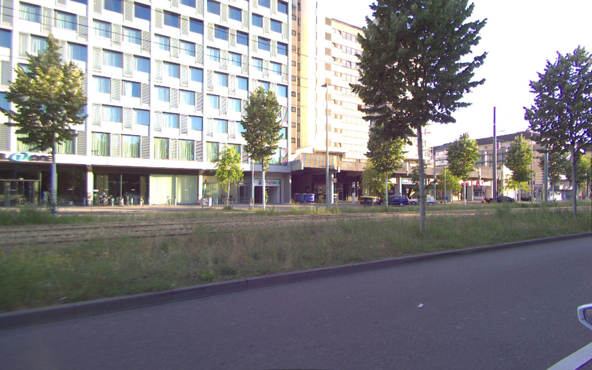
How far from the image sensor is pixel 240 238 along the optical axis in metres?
7.78

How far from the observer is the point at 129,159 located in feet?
107

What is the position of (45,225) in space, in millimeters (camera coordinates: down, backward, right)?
(1253, -10452, -8691)

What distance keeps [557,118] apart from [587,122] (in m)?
1.30

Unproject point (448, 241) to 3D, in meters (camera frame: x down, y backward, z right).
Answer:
(1.23, -7.19, 3.55)

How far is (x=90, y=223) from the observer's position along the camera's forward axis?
36.0ft

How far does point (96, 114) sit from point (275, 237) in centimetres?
3237

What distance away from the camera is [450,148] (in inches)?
1112

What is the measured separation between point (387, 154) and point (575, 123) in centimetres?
1100

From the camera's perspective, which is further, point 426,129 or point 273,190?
point 426,129

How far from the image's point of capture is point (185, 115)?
118 ft

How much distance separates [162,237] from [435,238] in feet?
22.4

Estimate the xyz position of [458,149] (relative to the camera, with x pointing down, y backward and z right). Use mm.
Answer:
(-3288, -27416, 14452)

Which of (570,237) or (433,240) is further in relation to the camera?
(570,237)

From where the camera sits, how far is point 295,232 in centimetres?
845

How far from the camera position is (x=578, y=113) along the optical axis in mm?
12941

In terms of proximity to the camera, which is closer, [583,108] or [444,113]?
[444,113]

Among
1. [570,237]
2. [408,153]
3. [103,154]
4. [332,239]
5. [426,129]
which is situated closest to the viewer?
[332,239]

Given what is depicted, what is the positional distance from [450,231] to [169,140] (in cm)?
3331

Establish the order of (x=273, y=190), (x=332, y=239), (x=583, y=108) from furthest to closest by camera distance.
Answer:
(x=273, y=190)
(x=583, y=108)
(x=332, y=239)

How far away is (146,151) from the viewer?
3367 cm

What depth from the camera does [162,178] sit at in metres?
58.0

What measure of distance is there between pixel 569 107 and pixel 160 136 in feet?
115
